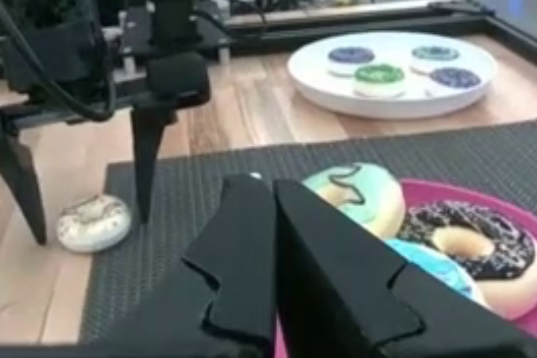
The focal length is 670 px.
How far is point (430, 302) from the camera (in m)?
0.07
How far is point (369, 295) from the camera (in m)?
0.07
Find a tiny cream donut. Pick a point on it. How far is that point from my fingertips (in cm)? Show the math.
Where the fingertips would meet: at (273, 203), depth ≈ 10.9 cm
Tiny cream donut: at (94, 224), depth ≈ 42.4 cm
Ahead = object depth - fingertip depth = 42.4 - 10.9 = 31.5 cm
Right of the fingertips ≈ -8.3 cm
Down from the fingertips ≈ 6.7 cm
Distance = sqrt(ahead^2 + right^2 + down^2) = sqrt(31.5^2 + (-8.3)^2 + 6.7^2) = 33.3 cm
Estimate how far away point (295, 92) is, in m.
0.65
